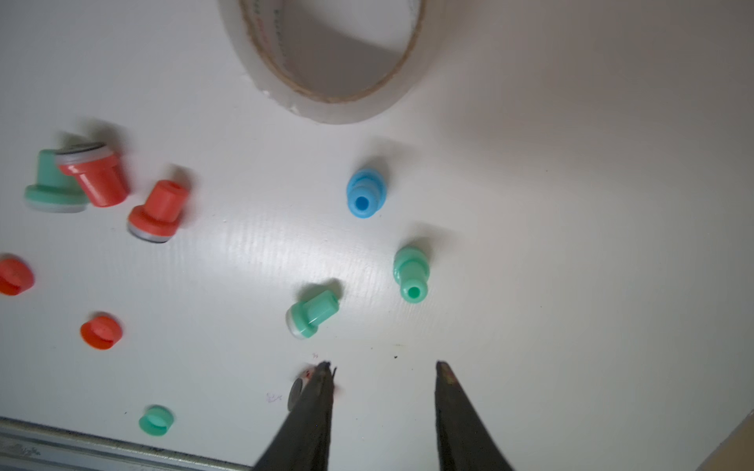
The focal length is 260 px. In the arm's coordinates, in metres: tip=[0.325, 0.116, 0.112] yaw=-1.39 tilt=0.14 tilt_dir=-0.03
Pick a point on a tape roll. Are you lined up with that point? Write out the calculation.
Tape roll: pixel (336, 71)
Spot straight below the gripper: (380, 254)
Error right in the picture ≈ -0.026 m
Error up in the picture ≈ 0.113 m
Picture right, in the arm's axes = (cos(yaw), sin(yaw)) = (cos(-1.39), sin(-1.39)) = (0.180, -0.984)
Picture up, in the arm's axes = (-sin(yaw), cos(yaw)) = (0.984, 0.180)
Move = error right * picture right + error up * picture up = -0.026 * (0.180, -0.984) + 0.113 * (0.984, 0.180) = (0.107, 0.046) m
Target = tip + move = (0.325, 0.116) + (0.107, 0.046) = (0.432, 0.162) m
Distance to move = sqrt(0.107^2 + 0.046^2) = 0.116 m
Lined up (within 0.02 m)? 0.116 >= 0.02, so no
